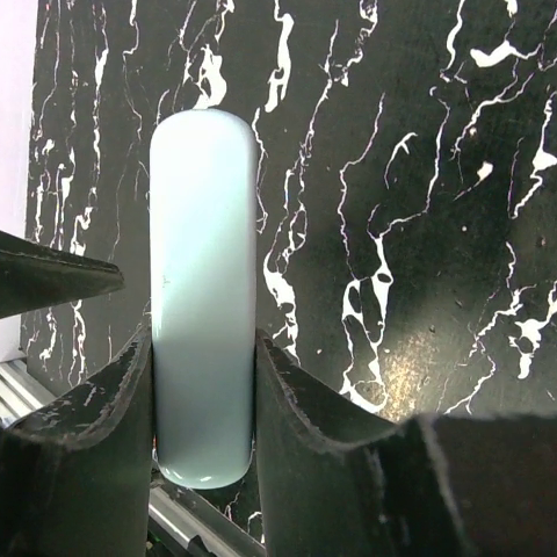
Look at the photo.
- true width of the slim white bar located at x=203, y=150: 0.027 metres.
